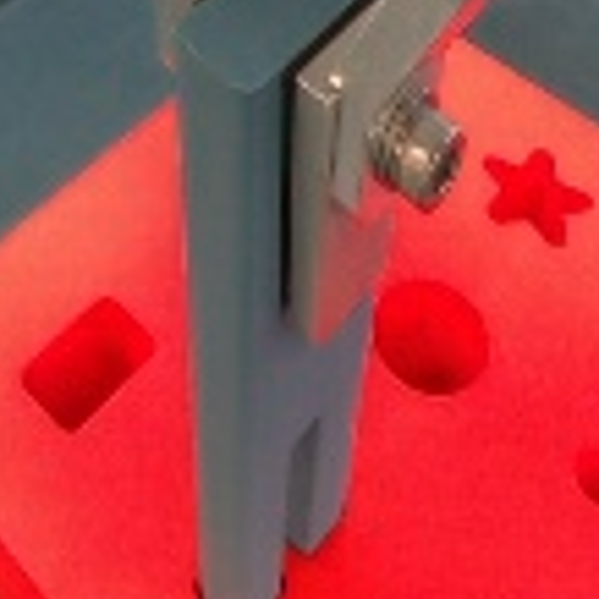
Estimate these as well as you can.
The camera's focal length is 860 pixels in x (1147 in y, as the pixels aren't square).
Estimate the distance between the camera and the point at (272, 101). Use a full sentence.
The point at (272, 101) appears at a camera distance of 119 millimetres.
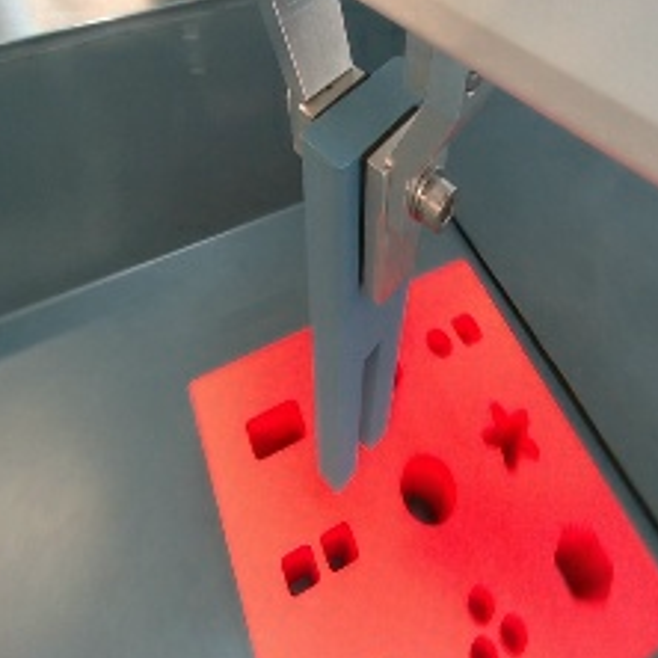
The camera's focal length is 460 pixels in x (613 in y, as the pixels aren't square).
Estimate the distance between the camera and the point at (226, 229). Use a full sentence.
The point at (226, 229) appears at a camera distance of 453 millimetres.
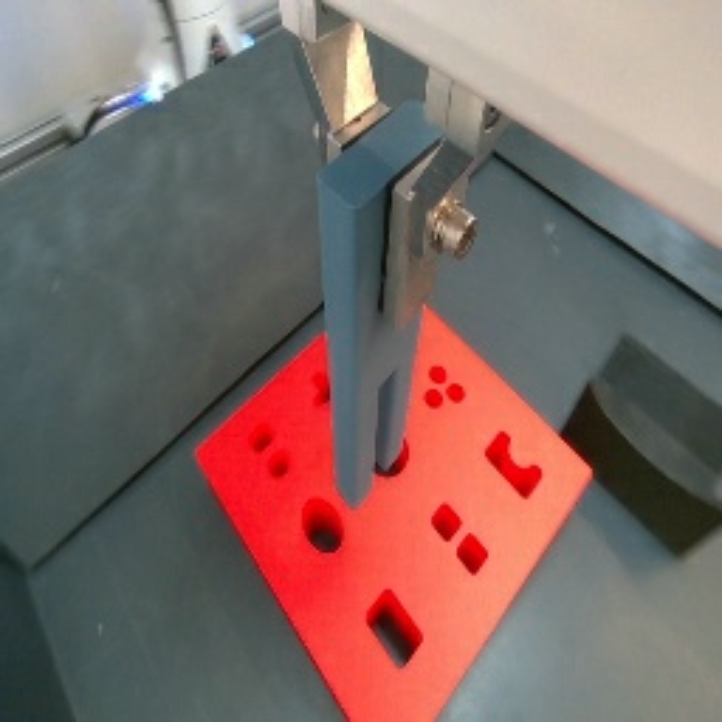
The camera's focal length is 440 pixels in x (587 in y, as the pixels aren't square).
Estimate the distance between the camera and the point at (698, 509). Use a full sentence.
The point at (698, 509) appears at a camera distance of 332 millimetres.
